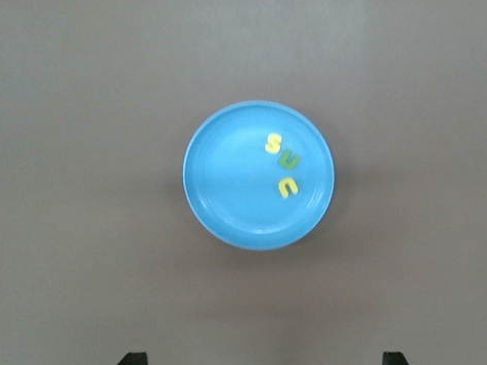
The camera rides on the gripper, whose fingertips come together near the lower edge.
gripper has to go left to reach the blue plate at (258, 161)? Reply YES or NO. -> YES
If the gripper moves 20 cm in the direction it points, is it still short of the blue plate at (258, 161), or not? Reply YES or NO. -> YES
